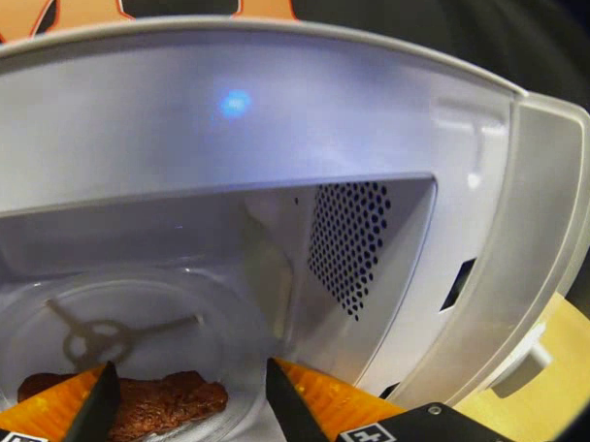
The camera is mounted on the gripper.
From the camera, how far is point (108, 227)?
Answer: Roughly 0.290 meters
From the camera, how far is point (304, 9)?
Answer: Roughly 0.497 meters
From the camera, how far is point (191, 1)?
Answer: Roughly 0.389 meters
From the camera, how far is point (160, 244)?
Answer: Roughly 0.321 meters
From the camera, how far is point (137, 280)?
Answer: Roughly 0.288 meters
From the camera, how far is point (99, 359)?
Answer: Roughly 0.196 meters
